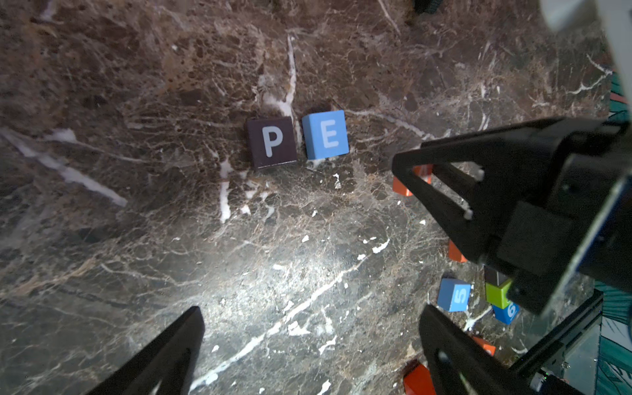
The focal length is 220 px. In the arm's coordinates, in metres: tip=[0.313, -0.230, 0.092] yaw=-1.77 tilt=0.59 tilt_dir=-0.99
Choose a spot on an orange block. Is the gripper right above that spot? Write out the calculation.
Orange block: pixel (418, 381)
Spot straight below the gripper: (266, 259)
Gap right in the image: about 0.155 m
Gap up in the image: about -0.144 m
Image right, in the arm's axes = (cos(yaw), sin(yaw)) = (cos(-1.77), sin(-1.77)) = (-0.198, -0.980)
Image up, in the arm's axes = (-sin(yaw), cos(yaw)) = (0.980, -0.198)
Move = gap right * image right + gap up * image up = 0.155 * (-0.198, -0.980) + (-0.144) * (0.980, -0.198) = (-0.172, -0.123) m
Target = tip + move = (0.313, -0.230) + (-0.172, -0.123) = (0.141, -0.353) m
Distance to move = sqrt((-0.172)^2 + (-0.123)^2) = 0.211 m
Lined up (within 0.02 m)? 0.211 >= 0.02, so no
